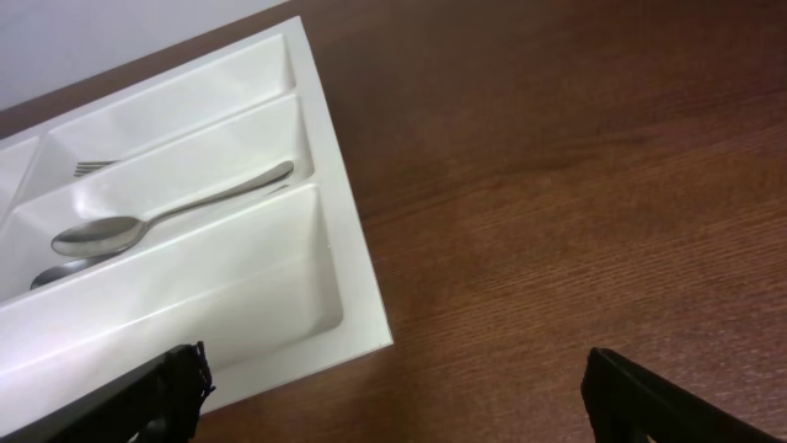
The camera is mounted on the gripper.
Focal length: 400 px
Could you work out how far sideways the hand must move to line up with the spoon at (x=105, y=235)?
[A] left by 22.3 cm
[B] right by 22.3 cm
[A]

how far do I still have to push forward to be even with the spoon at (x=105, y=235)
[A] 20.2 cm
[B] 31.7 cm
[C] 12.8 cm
[A]

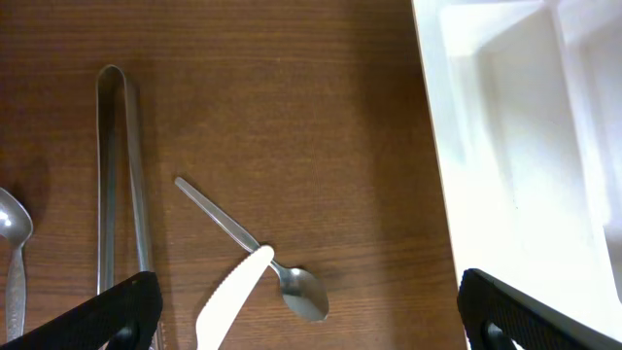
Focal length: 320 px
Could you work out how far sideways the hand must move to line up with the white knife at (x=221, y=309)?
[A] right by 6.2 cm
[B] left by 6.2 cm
[B]

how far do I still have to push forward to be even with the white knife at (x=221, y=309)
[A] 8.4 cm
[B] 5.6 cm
[A]

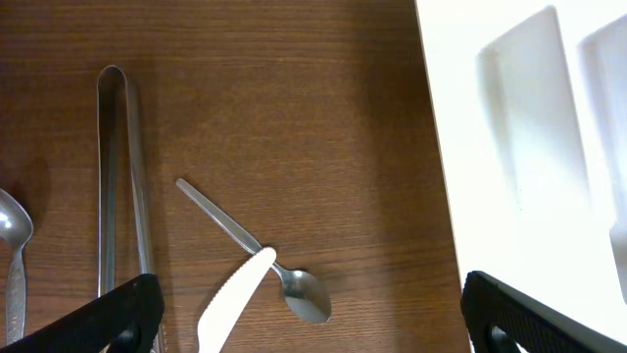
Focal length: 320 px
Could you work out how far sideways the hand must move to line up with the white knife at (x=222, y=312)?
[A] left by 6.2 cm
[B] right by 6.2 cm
[A]

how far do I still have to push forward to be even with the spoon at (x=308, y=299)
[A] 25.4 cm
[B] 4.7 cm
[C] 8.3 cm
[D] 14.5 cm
[C]

